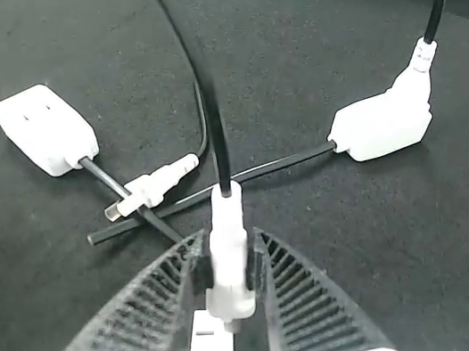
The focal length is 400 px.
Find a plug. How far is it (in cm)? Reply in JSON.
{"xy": [51, 133], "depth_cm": 19.7}
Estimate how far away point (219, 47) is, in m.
0.28
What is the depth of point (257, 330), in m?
0.16
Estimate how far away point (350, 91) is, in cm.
26.0
